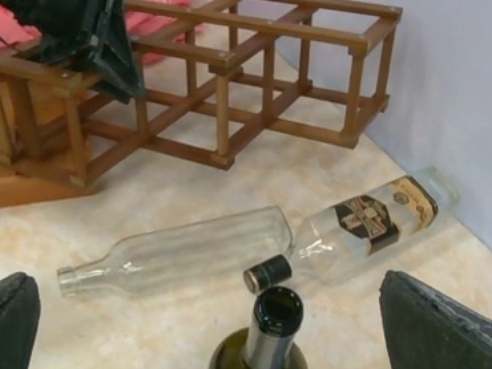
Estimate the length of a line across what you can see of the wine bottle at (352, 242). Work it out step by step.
Physical size ~ 7.7 cm
Edge pixels: (334, 204), (364, 265)
Size in pixels = sqrt((364 - 334)**2 + (265 - 204)**2) = 68 px
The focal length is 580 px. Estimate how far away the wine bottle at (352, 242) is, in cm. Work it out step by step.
Distance = focal length * physical size / size in pixels = 580 * 7.7 / 68 = 65.7 cm
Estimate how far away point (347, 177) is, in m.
0.770
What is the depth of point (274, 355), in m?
0.356
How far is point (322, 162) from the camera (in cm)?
78.4
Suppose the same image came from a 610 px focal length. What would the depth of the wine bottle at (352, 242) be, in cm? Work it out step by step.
Distance = focal length * physical size / size in pixels = 610 * 7.7 / 68 = 69.1 cm
